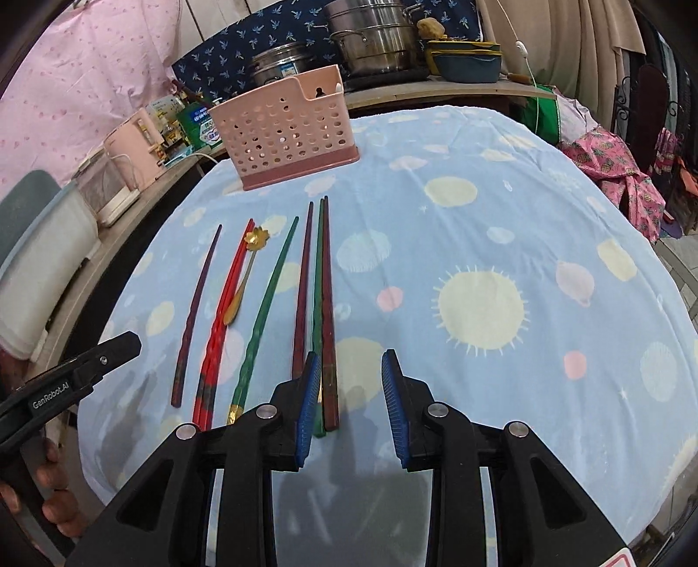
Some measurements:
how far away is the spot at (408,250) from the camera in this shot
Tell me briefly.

Looks like 21.0 centimetres.

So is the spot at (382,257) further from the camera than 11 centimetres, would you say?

Yep

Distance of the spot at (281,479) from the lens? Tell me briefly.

The spot at (281,479) sits about 12.5 centimetres away.

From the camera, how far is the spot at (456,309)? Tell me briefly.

Estimated at 16.8 centimetres.

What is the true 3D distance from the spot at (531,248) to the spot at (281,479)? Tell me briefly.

Looks like 23.8 centimetres.

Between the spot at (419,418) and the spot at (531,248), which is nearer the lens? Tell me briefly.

The spot at (419,418) is closest.

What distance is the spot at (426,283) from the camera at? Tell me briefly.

Approximately 18.6 centimetres.

